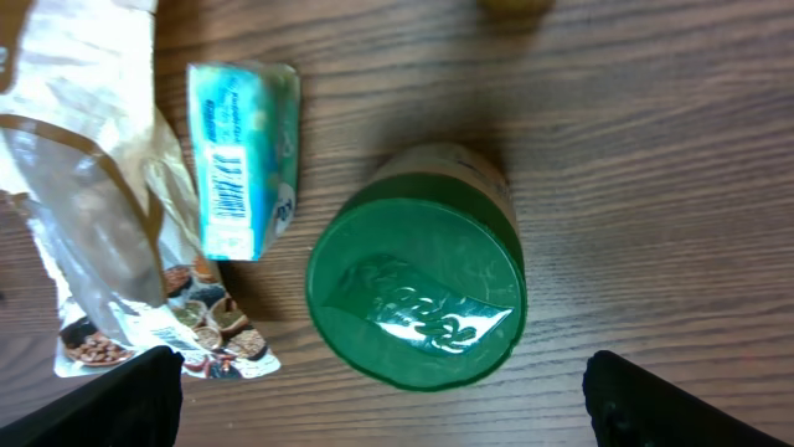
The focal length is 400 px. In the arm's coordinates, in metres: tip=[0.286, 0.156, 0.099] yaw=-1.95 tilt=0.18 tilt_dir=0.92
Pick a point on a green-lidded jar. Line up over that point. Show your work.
Green-lidded jar: at (417, 284)
Spot straight below the gripper: (408, 309)
Error right in the image: about 0.003 m
Error up in the image: about 0.009 m
Image right, in the arm's axes = (cos(yaw), sin(yaw)) = (cos(-1.95), sin(-1.95)) = (-0.370, -0.929)
Image up, in the arm's axes = (-sin(yaw), cos(yaw)) = (0.929, -0.370)
Move = error right * image right + error up * image up = 0.003 * (-0.370, -0.929) + 0.009 * (0.929, -0.370) = (0.007, -0.006) m
New position = tip + move = (0.286, 0.156) + (0.007, -0.006) = (0.293, 0.150) m
Distance to move = sqrt(0.007^2 + (-0.006)^2) = 0.009 m
Lined up before moving (within 0.02 m)? 0.009 < 0.02, so yes
